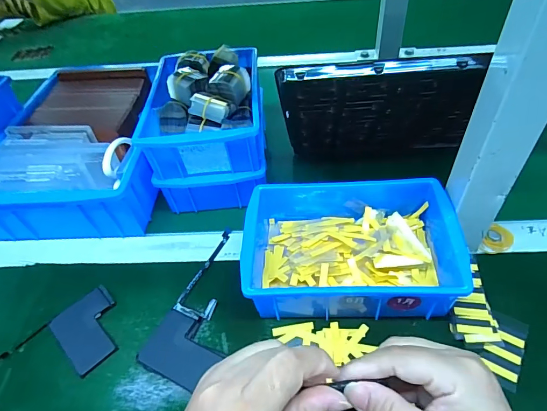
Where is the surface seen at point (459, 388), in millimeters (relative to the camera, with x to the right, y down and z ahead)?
(99, 97, 191)

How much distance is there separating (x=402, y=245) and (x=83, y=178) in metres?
0.378

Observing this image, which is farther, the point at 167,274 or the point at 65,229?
the point at 65,229

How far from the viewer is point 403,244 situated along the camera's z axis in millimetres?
378

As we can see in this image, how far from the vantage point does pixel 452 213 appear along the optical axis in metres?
0.346

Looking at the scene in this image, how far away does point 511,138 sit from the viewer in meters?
0.281

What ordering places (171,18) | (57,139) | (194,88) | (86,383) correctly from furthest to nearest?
(171,18)
(57,139)
(194,88)
(86,383)

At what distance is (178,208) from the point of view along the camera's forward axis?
46.9cm

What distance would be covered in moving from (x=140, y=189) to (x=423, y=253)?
0.329 m

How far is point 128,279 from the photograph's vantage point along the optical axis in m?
0.415

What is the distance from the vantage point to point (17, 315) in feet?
1.311

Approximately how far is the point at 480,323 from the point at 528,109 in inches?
7.54

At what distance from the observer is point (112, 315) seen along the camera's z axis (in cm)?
38.7

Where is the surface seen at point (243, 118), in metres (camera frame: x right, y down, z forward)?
(-0.034, -0.100, 0.428)

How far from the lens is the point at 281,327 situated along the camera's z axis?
362 mm

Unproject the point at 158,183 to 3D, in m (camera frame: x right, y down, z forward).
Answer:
(-0.134, -0.026, 0.438)

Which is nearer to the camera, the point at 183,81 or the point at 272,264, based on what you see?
the point at 272,264

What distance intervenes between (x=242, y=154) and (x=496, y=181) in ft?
0.821

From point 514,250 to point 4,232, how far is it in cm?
59.5

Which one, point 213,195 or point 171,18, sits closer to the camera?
point 213,195

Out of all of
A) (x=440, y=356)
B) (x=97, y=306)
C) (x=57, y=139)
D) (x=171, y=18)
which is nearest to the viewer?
(x=440, y=356)

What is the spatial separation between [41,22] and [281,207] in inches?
36.98

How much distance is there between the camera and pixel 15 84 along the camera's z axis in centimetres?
72.7
